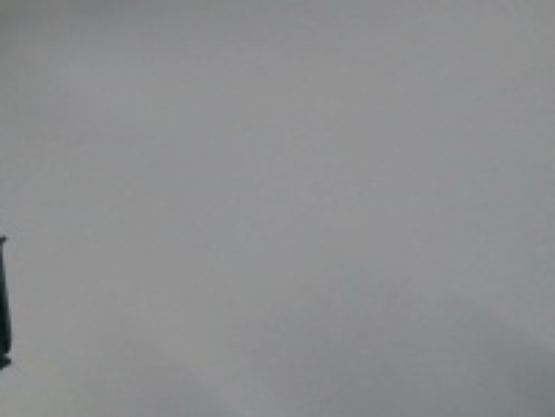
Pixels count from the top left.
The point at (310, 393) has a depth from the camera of 14 centimetres.
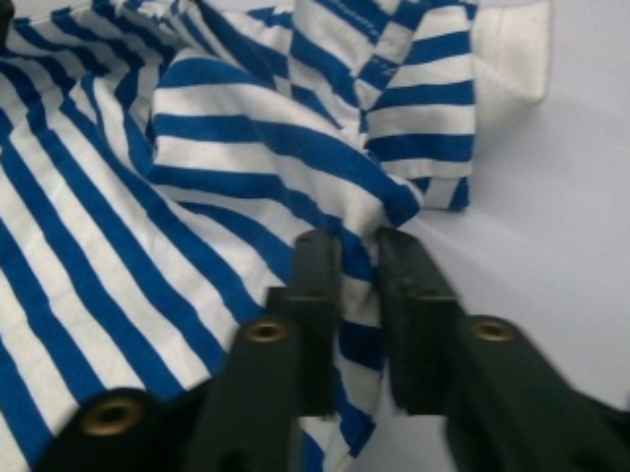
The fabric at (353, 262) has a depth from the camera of 11 centimetres.
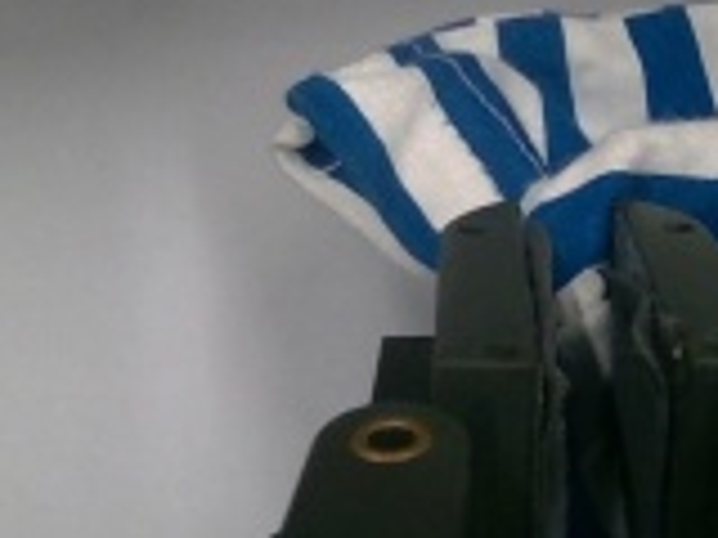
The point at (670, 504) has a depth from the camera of 7 centimetres.
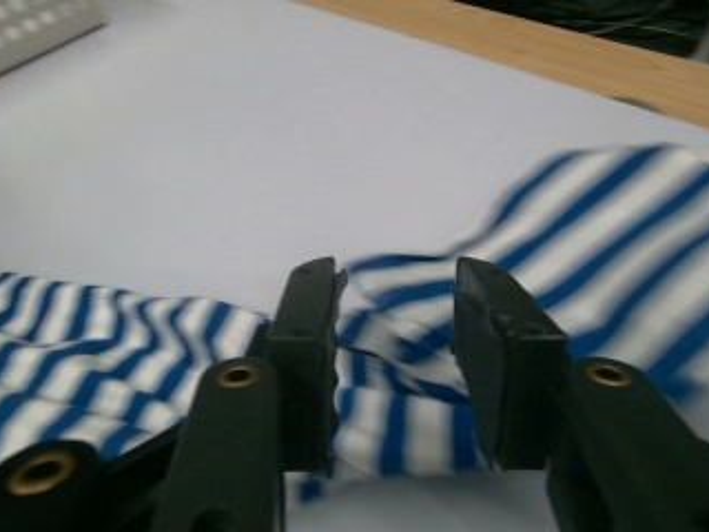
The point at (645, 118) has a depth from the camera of 26 centimetres.
